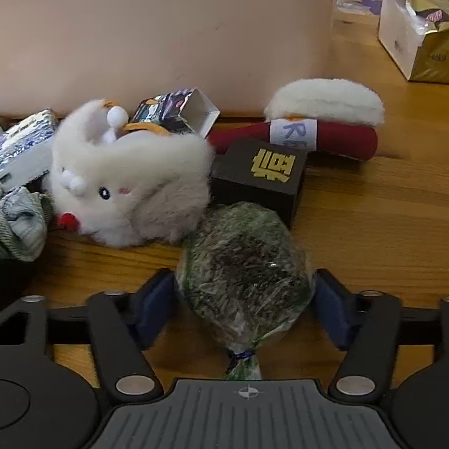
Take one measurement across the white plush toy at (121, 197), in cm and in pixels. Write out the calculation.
Real size ~ 5.8 cm
Edges: (104, 244), (146, 130)
Size in the image = sqrt((146 - 104)**2 + (244 - 130)**2) = 121 px
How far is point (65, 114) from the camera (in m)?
0.240
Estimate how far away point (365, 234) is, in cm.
18.3
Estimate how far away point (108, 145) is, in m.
0.164
